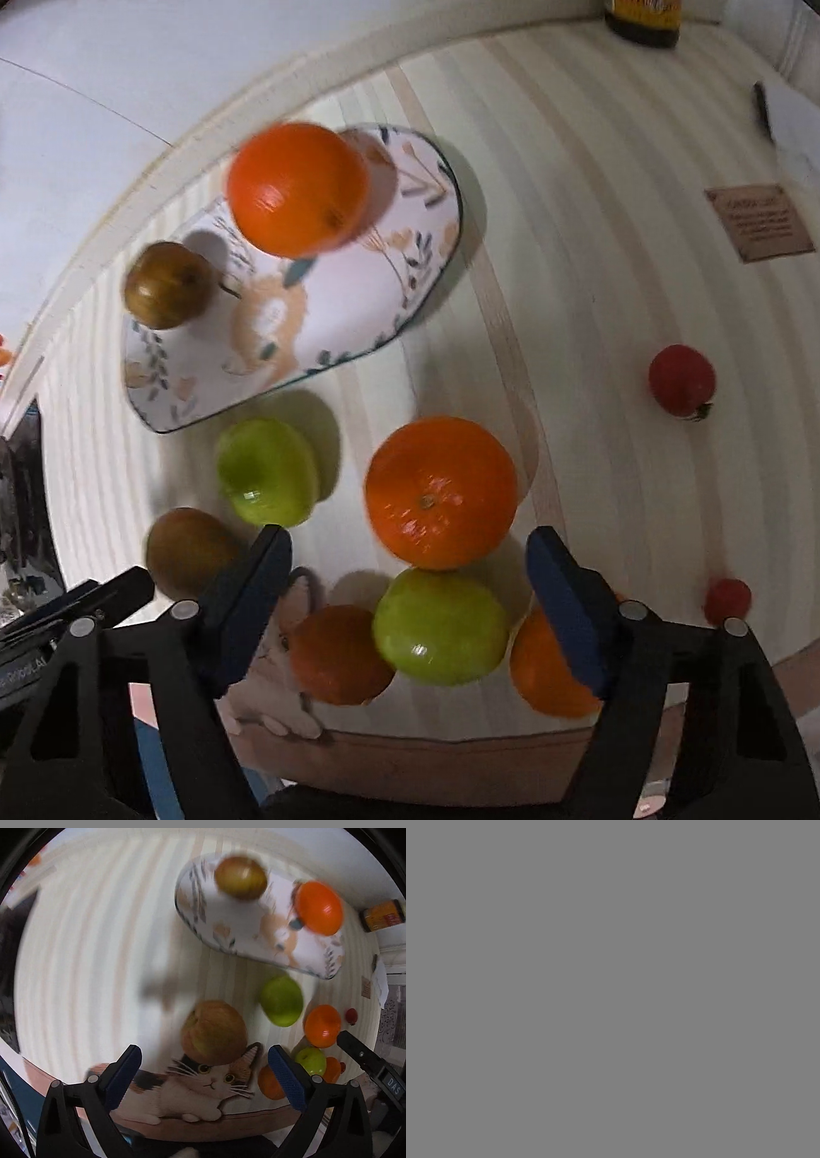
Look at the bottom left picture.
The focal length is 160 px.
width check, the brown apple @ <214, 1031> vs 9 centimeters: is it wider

no

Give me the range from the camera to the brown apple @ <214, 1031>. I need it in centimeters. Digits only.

12.9

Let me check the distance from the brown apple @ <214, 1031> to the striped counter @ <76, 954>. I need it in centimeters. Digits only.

20.7

